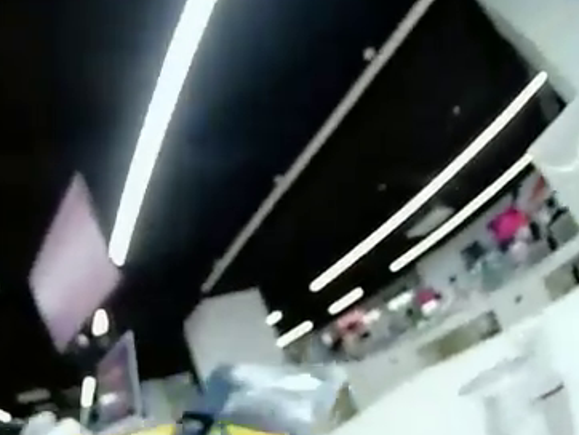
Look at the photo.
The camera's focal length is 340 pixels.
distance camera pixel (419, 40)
2.50 m.
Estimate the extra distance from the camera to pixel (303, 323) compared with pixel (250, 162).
1.92 m.
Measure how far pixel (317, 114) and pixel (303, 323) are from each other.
3.29 m.
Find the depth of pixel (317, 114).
2.94 m.
